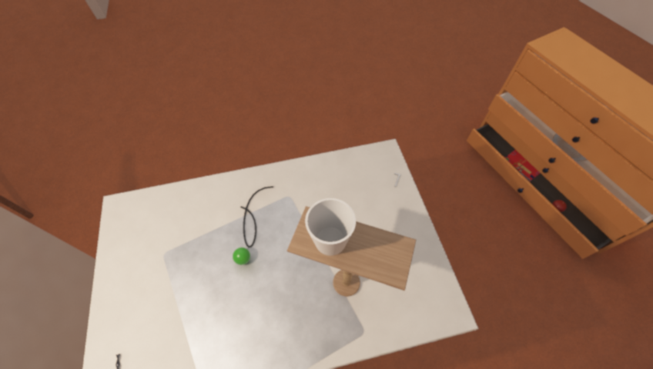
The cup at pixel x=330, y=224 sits 56.4 cm from the camera.
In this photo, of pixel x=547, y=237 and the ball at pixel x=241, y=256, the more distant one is pixel x=547, y=237.
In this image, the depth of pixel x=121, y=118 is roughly 210.8 cm.
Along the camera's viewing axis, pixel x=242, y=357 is 68.2 cm out.
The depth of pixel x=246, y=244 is 80.3 cm.
